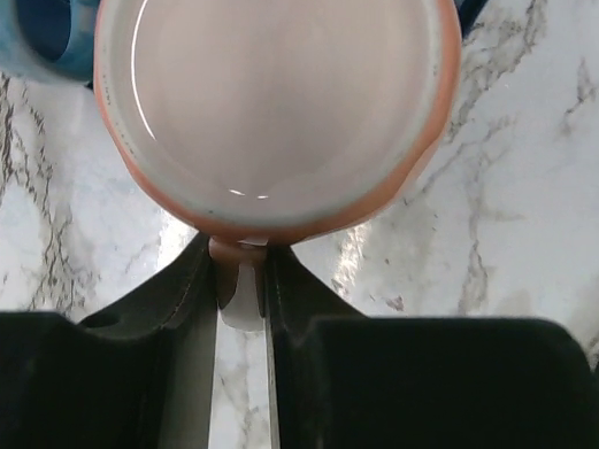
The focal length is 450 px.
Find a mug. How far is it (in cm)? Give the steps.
Position in the image: (277, 36)
Opposite edges: (94, 81), (457, 81)
Size in pixels = 457 − 94 = 363 px
Actual size ≈ 7.8 cm
Distance = focal length × actual size ÷ size in pixels = 450 × 7.8 ÷ 363 = 9.7 cm
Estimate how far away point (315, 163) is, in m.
0.095
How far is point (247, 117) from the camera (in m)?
0.096
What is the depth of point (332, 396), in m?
0.032
